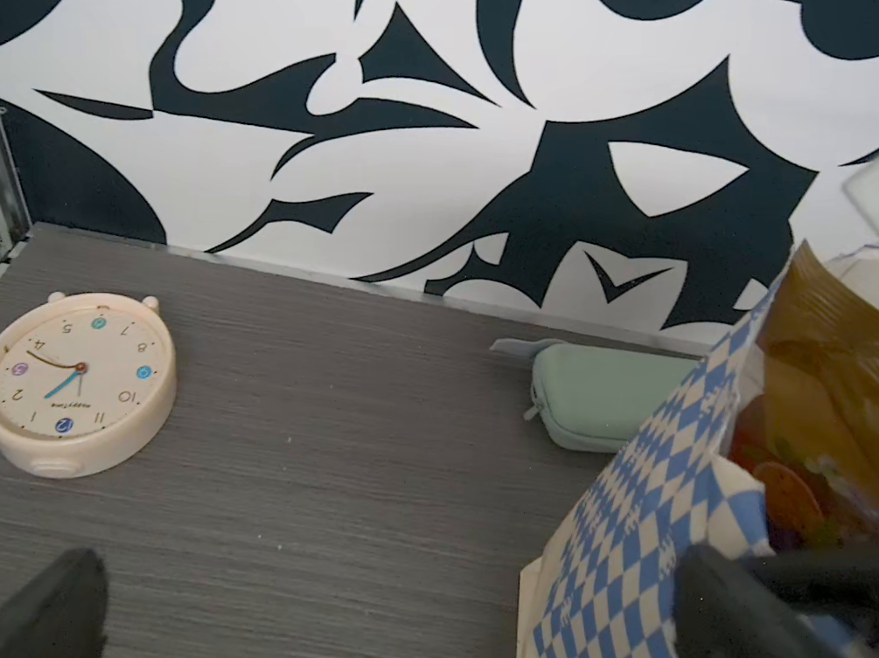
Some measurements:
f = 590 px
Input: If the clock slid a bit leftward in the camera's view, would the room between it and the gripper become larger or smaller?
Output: Larger.
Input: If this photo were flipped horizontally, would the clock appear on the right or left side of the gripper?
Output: Right.
